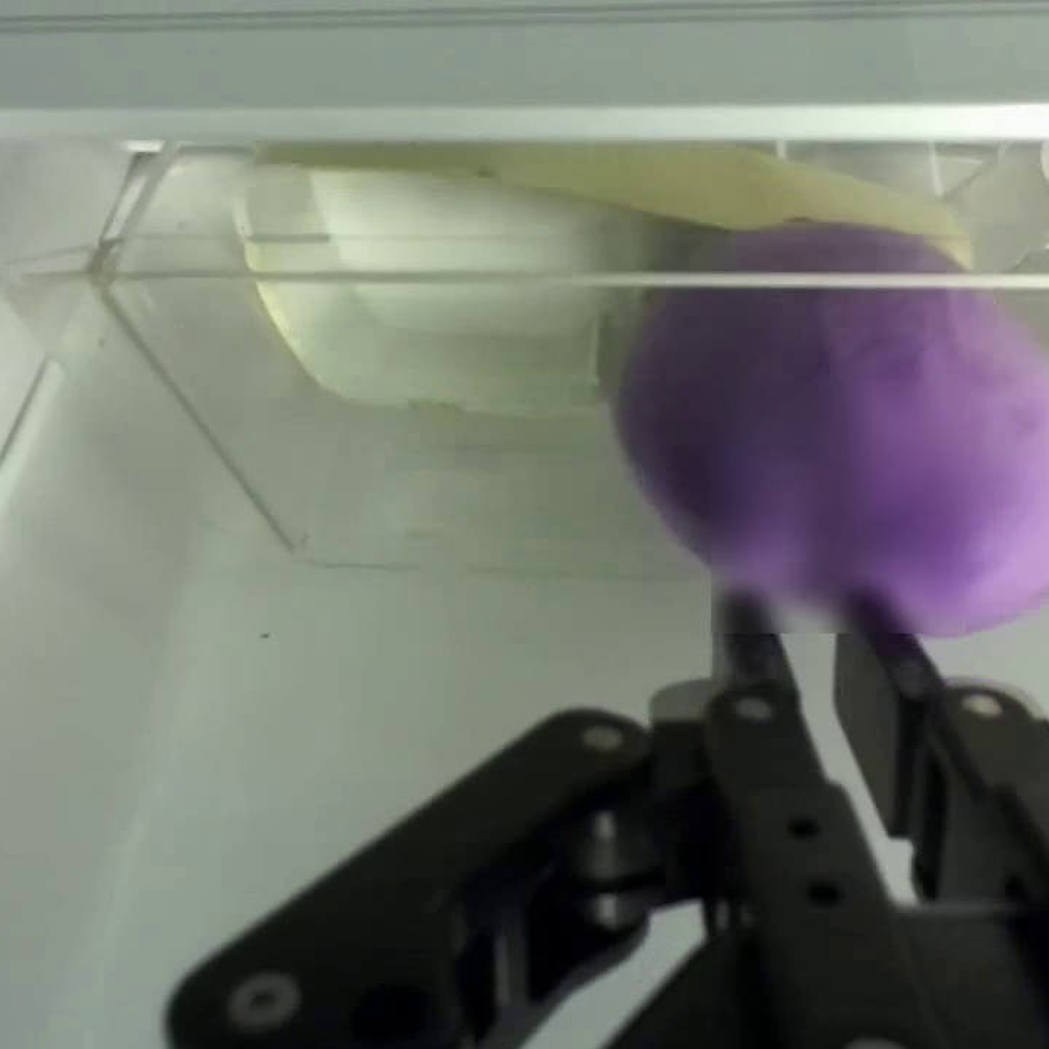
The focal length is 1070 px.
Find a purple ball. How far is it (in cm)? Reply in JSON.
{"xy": [852, 426], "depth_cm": 17.1}
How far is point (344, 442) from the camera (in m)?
0.279
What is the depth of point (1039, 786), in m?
0.105
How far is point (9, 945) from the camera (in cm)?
23.2
